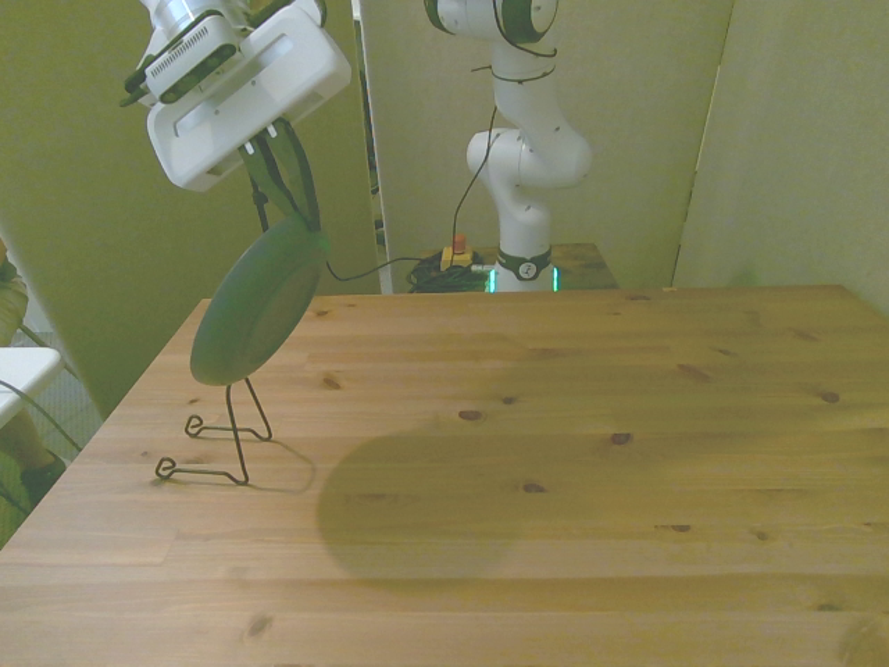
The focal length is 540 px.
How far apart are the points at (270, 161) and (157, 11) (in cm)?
15.0
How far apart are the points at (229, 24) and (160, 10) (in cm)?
6.0
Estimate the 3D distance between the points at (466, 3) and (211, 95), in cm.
47.2
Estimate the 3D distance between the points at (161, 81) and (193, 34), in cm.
5.5
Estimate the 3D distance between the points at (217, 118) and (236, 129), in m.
0.02
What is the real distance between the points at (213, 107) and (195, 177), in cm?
6.5
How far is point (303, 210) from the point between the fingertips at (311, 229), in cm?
2.0
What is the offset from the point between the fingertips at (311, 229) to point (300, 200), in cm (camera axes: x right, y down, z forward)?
-0.7, -2.4, -1.3
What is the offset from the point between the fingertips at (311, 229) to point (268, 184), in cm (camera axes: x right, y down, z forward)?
-3.7, -4.0, -0.7
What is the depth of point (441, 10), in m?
0.83
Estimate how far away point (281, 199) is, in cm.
48.6
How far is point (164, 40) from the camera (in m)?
0.46
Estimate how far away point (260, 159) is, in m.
0.49
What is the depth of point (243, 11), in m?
0.47
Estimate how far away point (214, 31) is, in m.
0.45
